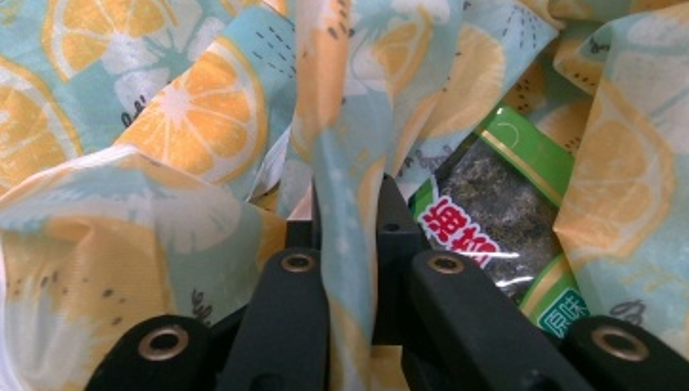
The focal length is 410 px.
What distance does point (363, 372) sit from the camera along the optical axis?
0.067 metres

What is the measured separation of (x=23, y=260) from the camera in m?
0.074

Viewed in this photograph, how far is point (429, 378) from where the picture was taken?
0.232 ft

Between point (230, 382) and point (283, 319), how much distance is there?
1.4 cm

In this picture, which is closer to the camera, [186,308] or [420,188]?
[186,308]

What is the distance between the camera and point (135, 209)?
7.9 centimetres

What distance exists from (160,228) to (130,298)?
0.015 m

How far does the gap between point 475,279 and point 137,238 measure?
0.064 meters

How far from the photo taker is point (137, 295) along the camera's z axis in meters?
0.079

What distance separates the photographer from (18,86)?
139 mm

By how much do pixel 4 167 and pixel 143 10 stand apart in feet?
0.250

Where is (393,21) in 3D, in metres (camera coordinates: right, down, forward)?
(0.013, -0.047, 0.114)

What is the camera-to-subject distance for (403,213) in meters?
0.090

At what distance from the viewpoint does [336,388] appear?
0.213ft

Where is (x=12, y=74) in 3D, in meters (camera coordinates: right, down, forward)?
(-0.119, -0.043, 0.141)

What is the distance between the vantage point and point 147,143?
0.120 metres

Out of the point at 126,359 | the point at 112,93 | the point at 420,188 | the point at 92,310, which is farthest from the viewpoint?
the point at 112,93

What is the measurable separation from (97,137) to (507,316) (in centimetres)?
13.9

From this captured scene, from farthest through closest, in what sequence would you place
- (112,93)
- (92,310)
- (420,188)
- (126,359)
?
(112,93)
(420,188)
(92,310)
(126,359)

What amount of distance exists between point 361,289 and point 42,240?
0.060 m

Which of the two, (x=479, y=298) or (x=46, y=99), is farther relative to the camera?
(x=46, y=99)

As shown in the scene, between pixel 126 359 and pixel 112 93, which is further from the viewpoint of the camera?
pixel 112 93

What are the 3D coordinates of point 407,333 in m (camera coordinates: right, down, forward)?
(0.012, 0.027, 0.080)
